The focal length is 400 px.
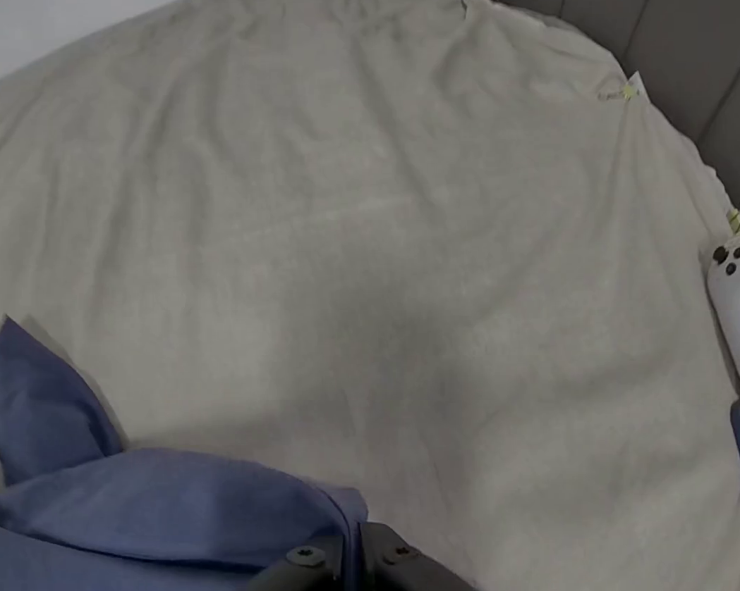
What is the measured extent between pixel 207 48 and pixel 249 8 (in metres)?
0.187

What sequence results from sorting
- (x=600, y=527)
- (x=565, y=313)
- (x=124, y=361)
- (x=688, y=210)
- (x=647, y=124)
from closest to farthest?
(x=600, y=527) < (x=124, y=361) < (x=565, y=313) < (x=688, y=210) < (x=647, y=124)

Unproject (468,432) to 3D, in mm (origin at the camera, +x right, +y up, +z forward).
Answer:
(47, -64, 179)

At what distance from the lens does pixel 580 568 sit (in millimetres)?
144

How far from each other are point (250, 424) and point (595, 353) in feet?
0.621

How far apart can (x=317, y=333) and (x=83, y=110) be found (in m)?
0.405

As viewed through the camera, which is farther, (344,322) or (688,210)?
(688,210)

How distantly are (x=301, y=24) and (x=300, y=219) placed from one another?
0.386 metres

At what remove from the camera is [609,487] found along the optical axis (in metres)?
0.165

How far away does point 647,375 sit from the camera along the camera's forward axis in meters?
0.198

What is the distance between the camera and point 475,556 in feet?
0.488

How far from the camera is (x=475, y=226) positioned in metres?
0.247

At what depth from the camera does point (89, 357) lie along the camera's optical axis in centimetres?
19.2

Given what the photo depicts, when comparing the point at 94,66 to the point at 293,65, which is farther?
the point at 94,66

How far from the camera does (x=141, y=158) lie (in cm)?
28.8

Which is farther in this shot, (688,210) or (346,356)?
(688,210)

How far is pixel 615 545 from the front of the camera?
0.149m

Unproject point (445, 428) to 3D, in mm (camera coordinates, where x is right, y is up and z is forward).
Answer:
(36, -62, 180)

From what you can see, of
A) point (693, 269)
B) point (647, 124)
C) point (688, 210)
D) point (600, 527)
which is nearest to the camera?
point (600, 527)

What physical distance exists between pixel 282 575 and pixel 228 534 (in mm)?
79

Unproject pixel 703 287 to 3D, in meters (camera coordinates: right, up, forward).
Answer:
(0.251, 0.016, 0.237)

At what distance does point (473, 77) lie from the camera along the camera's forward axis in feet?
1.181

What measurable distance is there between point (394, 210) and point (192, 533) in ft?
0.689
